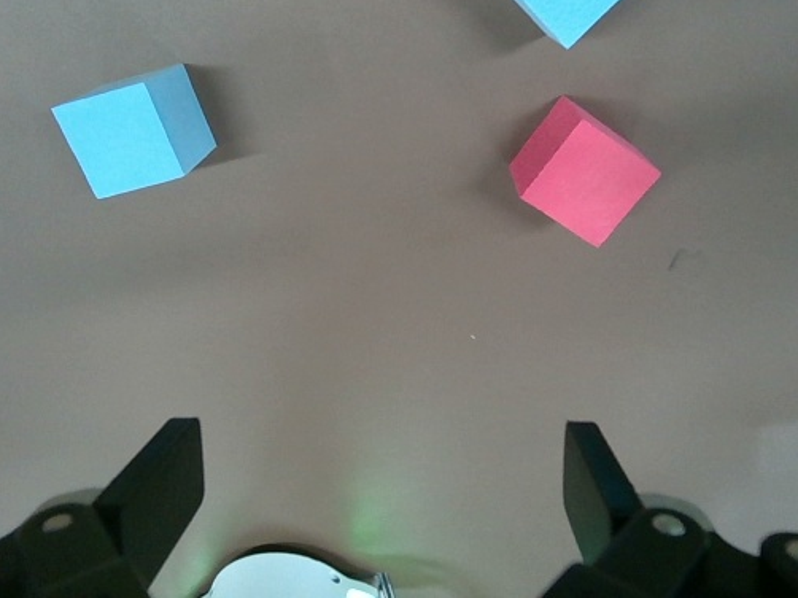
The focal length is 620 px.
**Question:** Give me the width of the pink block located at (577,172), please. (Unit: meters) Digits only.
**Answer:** 0.080

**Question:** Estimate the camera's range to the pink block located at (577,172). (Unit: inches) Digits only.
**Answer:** 14.3

